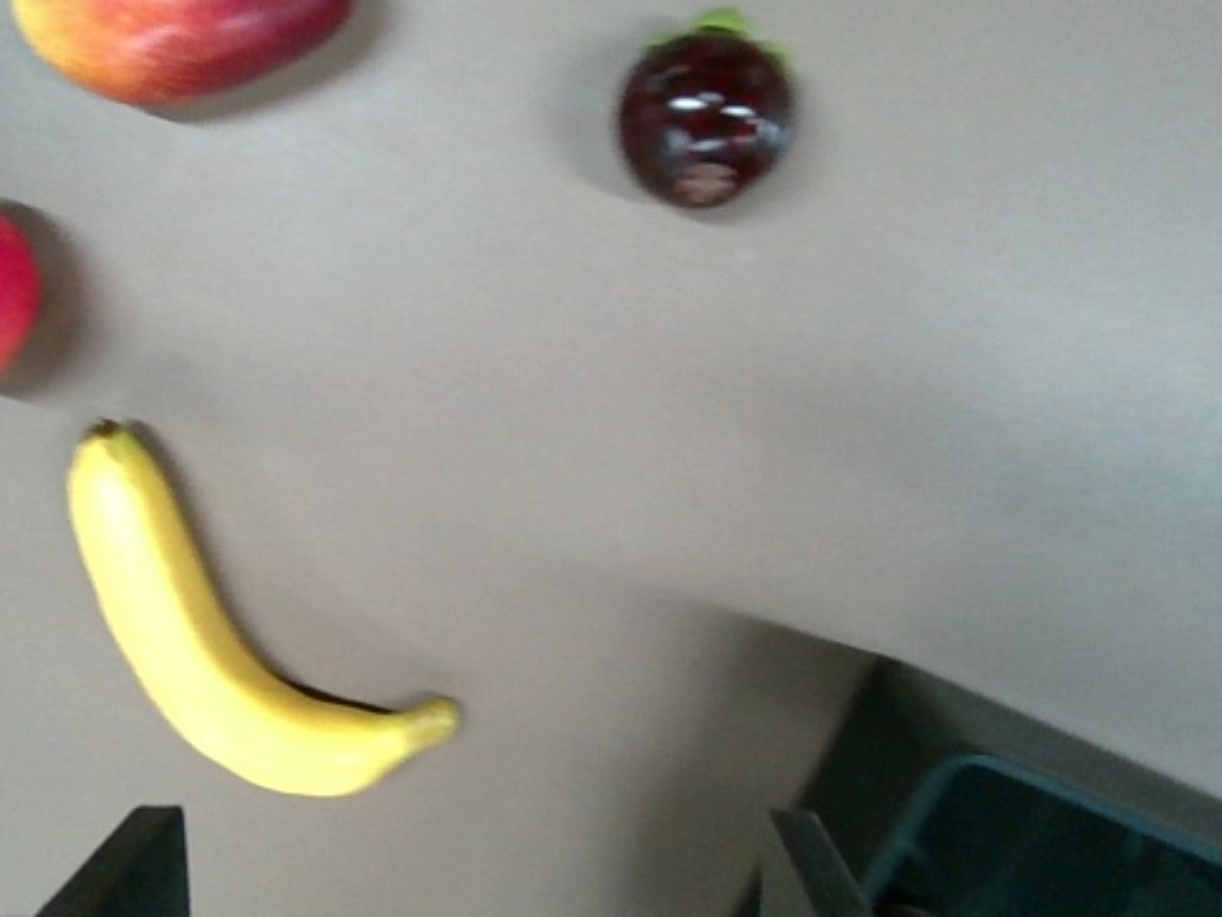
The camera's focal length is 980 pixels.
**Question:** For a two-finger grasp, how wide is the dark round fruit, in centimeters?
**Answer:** 5.8

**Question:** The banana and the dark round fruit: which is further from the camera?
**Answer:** banana

